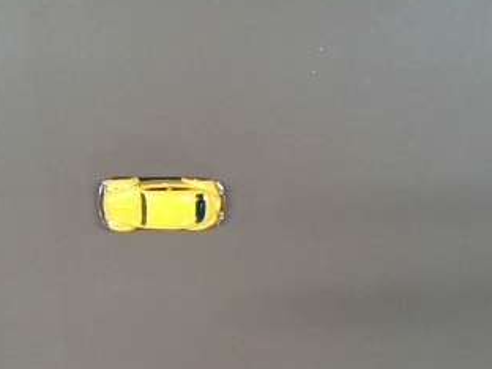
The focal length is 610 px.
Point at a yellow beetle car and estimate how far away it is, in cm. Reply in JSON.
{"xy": [161, 204], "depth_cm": 52.8}
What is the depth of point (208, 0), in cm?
51.5
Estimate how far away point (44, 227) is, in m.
0.572
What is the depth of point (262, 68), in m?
0.531
